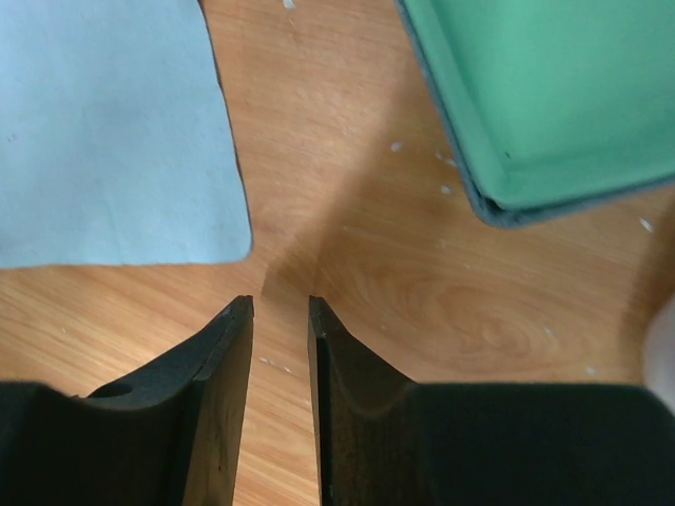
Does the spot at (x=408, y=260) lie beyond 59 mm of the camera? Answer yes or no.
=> Yes
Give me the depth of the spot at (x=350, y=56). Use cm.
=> Approximately 12.0 cm.
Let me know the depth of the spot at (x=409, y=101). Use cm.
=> I'd say 12.1 cm.
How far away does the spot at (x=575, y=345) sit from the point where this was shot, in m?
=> Roughly 0.136 m from the viewpoint.
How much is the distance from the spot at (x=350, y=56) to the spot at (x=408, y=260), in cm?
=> Somewhere around 6.0 cm.
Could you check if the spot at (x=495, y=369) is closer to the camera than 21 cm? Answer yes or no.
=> Yes
